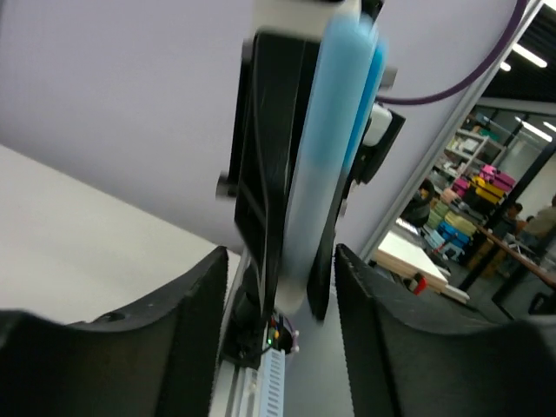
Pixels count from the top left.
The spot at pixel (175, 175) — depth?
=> 85.8 cm.
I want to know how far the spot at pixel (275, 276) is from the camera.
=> 13.8 cm.
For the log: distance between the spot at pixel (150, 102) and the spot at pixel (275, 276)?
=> 77.6 cm.
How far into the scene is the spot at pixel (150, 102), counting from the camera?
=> 79.5 cm.
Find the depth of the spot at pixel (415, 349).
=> 5.9 cm.
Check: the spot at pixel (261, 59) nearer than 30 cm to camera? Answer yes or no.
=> Yes.
